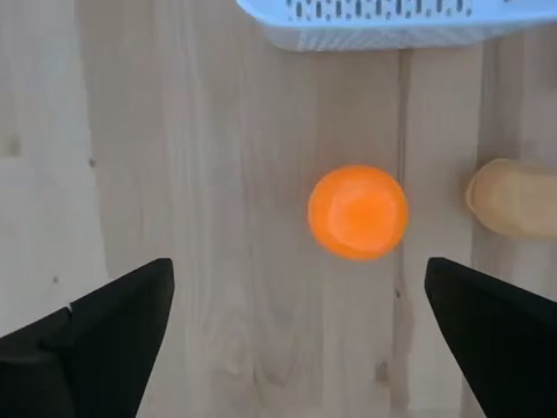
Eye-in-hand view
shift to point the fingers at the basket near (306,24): Right 0.1 inches and up 2.9 inches
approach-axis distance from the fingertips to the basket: 2.2 inches
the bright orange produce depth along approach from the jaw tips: 3.2 inches
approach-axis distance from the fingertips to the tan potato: 3.5 inches
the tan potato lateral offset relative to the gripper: Right 4.8 inches
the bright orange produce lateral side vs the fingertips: Right
